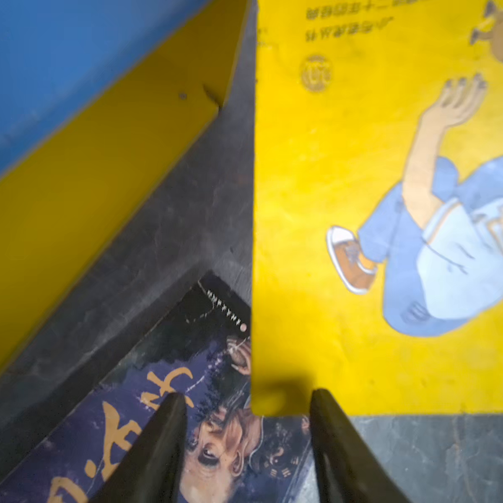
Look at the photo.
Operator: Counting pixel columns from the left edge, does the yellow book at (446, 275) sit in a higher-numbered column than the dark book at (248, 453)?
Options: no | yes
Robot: yes
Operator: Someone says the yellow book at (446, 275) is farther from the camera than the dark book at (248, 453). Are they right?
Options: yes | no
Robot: no
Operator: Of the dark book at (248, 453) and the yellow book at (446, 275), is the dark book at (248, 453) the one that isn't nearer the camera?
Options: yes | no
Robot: yes
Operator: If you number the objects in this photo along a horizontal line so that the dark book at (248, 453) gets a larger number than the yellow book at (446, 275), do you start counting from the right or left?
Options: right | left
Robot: right
